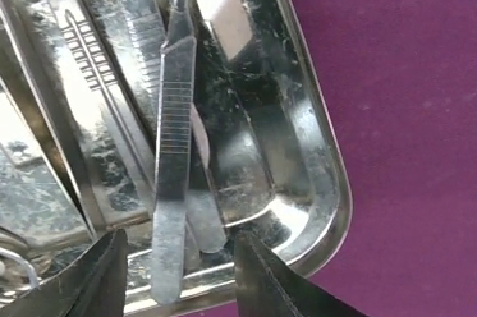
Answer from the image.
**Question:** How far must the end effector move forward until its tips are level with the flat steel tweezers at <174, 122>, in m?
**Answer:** Roughly 0.030m

